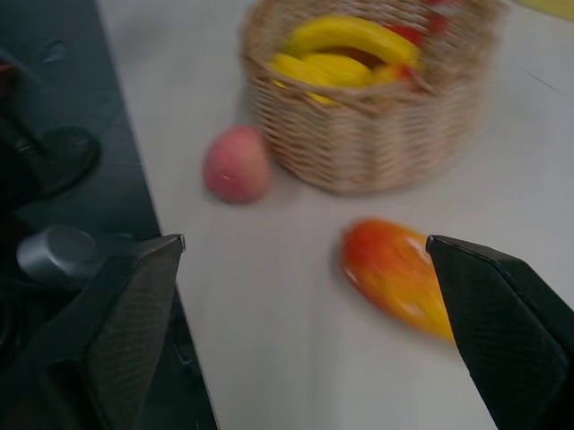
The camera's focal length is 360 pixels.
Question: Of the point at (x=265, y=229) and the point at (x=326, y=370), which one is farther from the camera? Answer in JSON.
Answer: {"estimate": "point at (x=265, y=229)"}

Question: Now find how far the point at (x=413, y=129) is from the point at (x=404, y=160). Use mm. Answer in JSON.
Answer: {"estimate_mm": 30}

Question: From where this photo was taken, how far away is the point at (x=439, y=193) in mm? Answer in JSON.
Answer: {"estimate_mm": 294}

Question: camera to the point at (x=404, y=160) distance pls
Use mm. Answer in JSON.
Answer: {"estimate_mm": 264}

